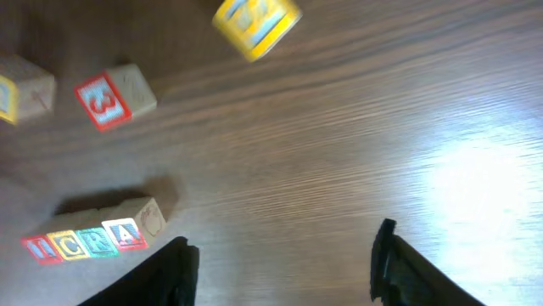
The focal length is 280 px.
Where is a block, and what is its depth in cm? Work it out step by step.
Position in the image: (115, 97)
Edges: (87, 113), (145, 80)
Size in pixels = sqrt((145 - 87)^2 + (113 - 80)^2) = 67 px
True size: about 4.2 cm
Depth = focal length * true size / size in pixels = 280 * 4.2 / 67 = 17.6 cm
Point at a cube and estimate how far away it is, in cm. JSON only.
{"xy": [27, 82], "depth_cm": 18.1}
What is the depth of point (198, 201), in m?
0.228
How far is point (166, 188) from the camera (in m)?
0.227
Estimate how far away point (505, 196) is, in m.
0.187
